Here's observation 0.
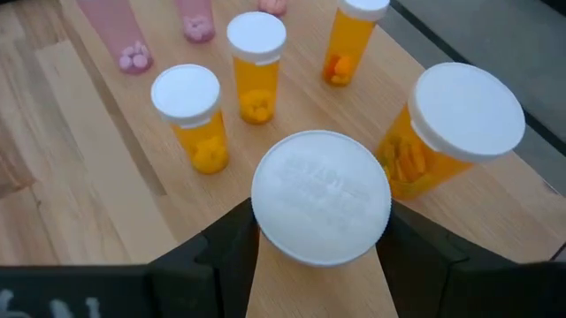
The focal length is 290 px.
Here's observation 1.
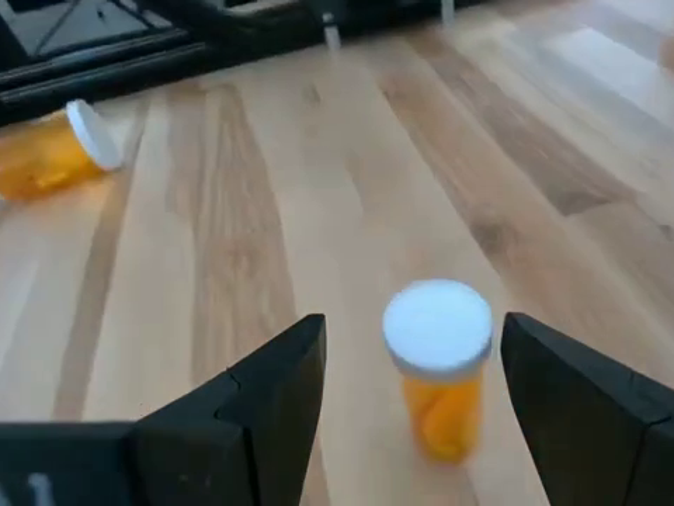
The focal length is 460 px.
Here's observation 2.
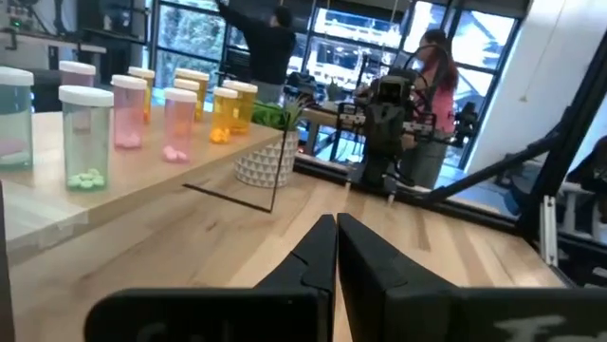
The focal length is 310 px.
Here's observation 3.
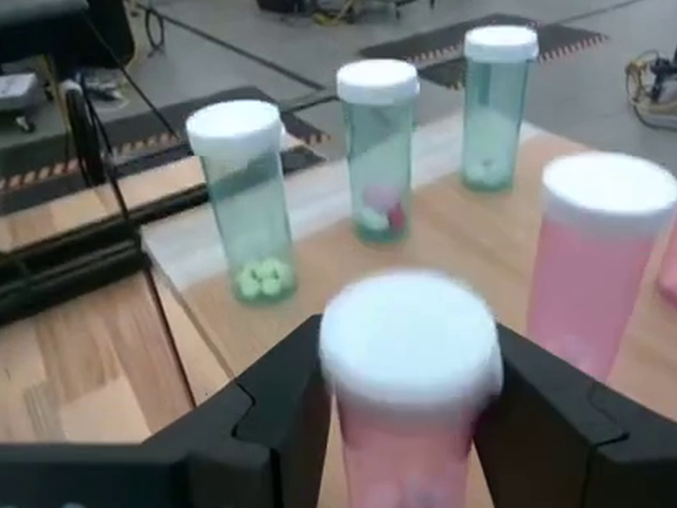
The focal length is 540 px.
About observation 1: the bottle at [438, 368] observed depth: 3.9 in.
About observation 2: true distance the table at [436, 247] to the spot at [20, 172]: 22.6 in.
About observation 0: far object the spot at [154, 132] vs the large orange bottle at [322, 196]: The spot at [154, 132].
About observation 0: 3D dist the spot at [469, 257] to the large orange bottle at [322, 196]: 1.7 in.
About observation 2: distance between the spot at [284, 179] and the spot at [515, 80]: 161.1 in.
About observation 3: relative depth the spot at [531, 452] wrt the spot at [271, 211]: -3.6 in.
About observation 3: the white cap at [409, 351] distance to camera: 3.3 in.
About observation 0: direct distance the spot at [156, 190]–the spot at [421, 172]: 10.4 in.
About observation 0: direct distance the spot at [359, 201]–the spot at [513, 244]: 5.2 in.
